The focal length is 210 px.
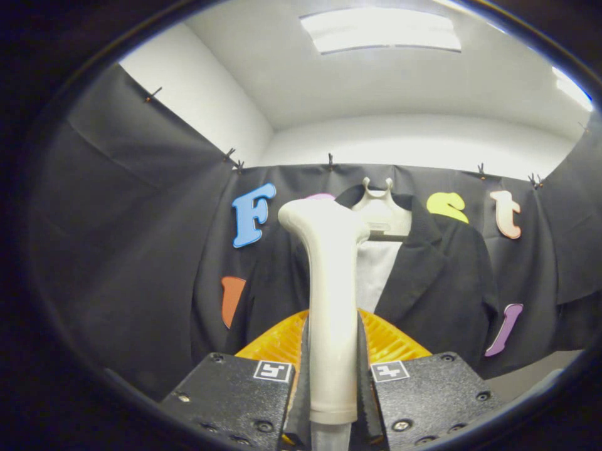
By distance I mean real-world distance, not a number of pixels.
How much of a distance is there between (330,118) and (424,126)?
3.482ft

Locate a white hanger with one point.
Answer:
[377,210]

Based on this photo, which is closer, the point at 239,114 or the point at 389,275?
the point at 389,275

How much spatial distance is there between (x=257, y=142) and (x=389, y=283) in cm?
236.8

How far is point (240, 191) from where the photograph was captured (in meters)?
1.16

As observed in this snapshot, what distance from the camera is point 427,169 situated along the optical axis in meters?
0.88

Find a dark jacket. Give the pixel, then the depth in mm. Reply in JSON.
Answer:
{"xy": [444, 275], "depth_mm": 234}

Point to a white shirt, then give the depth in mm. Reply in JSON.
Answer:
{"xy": [376, 269], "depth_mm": 274}

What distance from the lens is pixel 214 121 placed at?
61.78 inches

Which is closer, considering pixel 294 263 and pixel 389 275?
pixel 389 275

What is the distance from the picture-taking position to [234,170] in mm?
1232

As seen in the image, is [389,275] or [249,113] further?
[249,113]

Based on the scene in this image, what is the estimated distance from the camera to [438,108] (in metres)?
1.40

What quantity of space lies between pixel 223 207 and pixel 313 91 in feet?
5.55

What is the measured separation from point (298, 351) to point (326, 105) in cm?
240.1

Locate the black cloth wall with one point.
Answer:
(137, 250)

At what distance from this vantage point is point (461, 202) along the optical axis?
0.71 m

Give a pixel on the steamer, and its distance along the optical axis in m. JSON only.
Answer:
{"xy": [332, 282], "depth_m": 0.122}

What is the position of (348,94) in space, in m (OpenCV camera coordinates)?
(0.403, -1.557, 1.654)

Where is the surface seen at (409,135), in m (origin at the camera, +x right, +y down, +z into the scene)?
(0.910, -0.933, 1.459)

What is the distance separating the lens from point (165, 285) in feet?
2.42

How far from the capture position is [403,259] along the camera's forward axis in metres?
0.26
